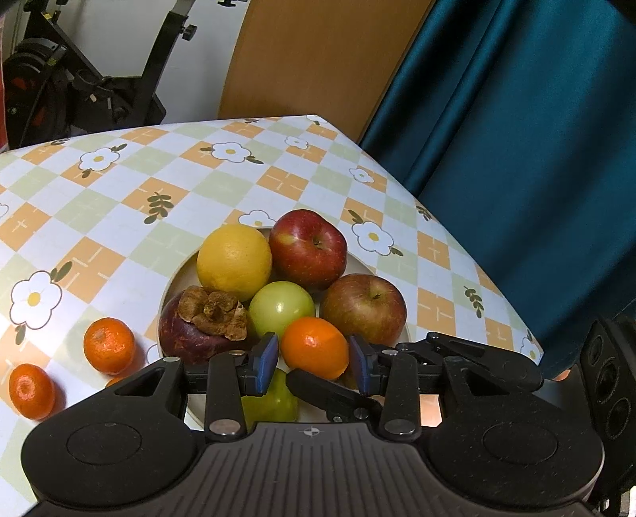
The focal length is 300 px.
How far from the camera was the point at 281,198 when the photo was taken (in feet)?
1.096

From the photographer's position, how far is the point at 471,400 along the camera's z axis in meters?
0.066

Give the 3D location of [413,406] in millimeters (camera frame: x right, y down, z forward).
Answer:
(26, 35, 68)

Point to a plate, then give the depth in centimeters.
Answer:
(181, 274), 20.1 centimeters

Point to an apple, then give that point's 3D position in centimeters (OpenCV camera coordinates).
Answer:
[308,248], at (-0.3, -1.5, 21.5)

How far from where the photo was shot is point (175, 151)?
0.328 meters

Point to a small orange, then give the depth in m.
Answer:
(313,351), 0.147 m

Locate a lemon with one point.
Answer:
[235,257]

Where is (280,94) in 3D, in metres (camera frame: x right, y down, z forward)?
(-0.064, -0.340, 0.509)

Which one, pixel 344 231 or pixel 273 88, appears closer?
pixel 344 231

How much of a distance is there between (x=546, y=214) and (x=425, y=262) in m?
0.214

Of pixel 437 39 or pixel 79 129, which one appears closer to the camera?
pixel 437 39

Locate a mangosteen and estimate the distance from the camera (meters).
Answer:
(198, 324), 0.145 meters

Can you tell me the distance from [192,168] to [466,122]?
42.5 cm

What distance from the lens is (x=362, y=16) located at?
1.267ft

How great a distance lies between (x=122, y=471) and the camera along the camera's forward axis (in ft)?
0.133

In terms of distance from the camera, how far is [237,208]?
0.298m

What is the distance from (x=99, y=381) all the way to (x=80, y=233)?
0.141 metres

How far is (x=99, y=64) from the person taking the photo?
2.020 ft

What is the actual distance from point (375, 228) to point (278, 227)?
0.564 feet

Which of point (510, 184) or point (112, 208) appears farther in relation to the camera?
point (510, 184)

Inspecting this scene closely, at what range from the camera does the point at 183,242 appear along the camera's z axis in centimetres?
24.8

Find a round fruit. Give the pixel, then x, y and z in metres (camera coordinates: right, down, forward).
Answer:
(281, 307), at (-0.020, 0.024, 0.187)
